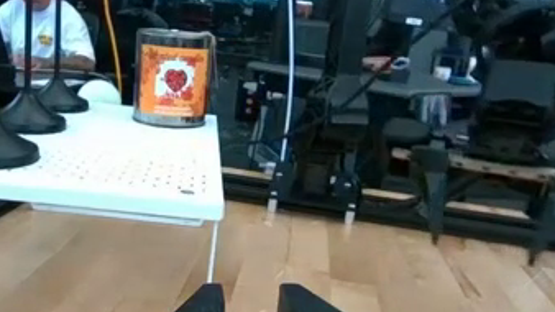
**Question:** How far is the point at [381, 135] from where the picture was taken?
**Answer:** Close to 50.1 cm.

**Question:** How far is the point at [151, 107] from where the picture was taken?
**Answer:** Close to 53.2 cm.

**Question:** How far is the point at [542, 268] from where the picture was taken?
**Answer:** Close to 68.4 cm.

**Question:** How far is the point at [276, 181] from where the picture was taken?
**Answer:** Close to 75.9 cm.

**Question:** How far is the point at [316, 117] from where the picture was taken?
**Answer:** Close to 71.9 cm.

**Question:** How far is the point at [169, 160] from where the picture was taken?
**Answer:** Close to 40.6 cm.

